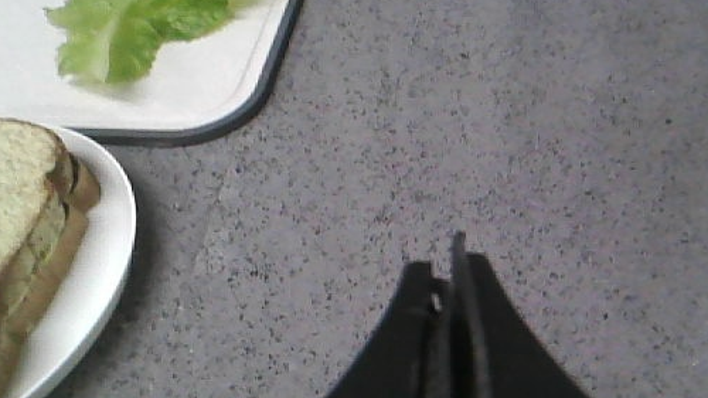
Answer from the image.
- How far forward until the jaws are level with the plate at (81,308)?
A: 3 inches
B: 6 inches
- B: 6 inches
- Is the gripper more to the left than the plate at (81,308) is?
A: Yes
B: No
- B: No
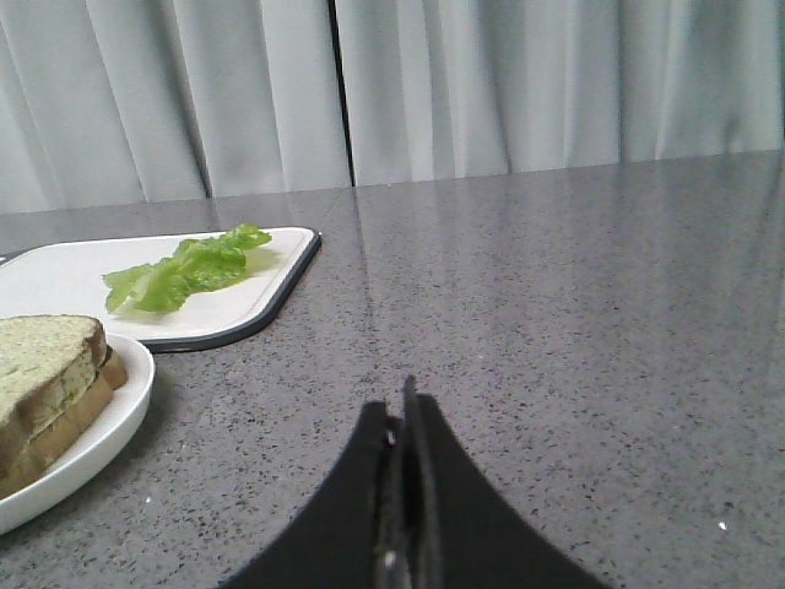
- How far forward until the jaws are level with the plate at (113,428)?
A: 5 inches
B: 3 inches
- A: 5 inches
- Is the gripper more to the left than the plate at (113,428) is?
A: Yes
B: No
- B: No
